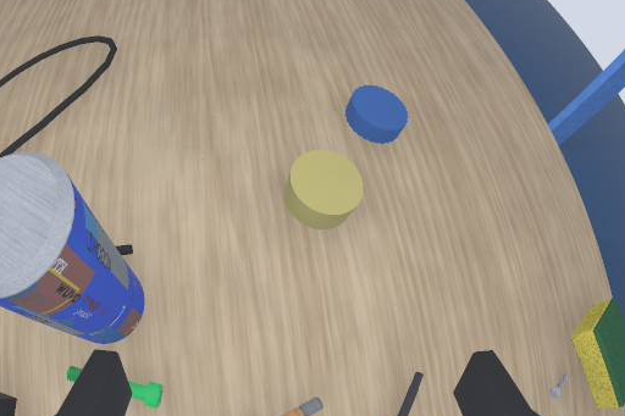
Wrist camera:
| lateral and vertical fingertip move to the cap at pixel (376, 114) | 80 millimeters to the right; 41 millimeters up. |
| claw tip to the can at pixel (40, 250) distance | 84 millimeters. |
| the bolt at pixel (138, 390) lateral position vs fingertips | 83 millimeters to the left. |
| the bolt at pixel (138, 390) vert. offset from the tool axis, wrist cam | 86 millimeters down. |
| sideways offset of the cylinder at pixel (322, 189) from fingertips | 27 millimeters to the right. |
